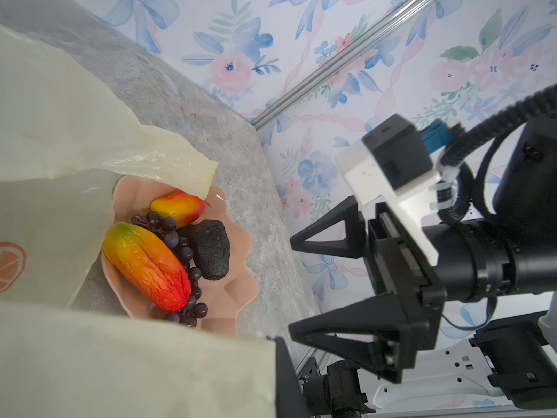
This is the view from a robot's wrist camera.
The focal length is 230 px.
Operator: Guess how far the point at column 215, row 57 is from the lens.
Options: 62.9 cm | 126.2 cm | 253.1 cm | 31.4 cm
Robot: 62.9 cm
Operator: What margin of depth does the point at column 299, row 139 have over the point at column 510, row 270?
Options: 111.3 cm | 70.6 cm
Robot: 70.6 cm
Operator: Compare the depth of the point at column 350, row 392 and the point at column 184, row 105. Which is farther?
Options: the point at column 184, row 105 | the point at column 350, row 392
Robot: the point at column 184, row 105
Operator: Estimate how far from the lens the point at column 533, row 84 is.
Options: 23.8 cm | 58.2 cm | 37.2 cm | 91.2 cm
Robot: 58.2 cm
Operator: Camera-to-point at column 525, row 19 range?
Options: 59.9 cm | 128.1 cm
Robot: 59.9 cm
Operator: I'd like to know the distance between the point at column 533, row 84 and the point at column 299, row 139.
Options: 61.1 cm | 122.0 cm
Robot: 61.1 cm
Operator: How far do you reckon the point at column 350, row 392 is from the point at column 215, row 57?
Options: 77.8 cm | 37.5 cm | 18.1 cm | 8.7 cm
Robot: 77.8 cm
